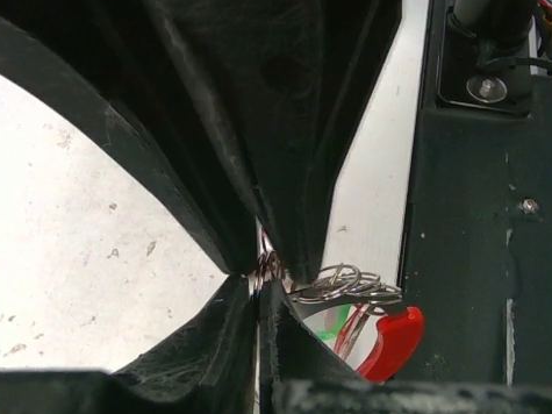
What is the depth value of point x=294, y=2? 2.5 in
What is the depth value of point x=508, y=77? 15.6 in
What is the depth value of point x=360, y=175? 14.0 in
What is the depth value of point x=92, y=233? 13.1 in
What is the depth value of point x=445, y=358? 11.0 in
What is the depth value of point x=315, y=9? 2.6 in
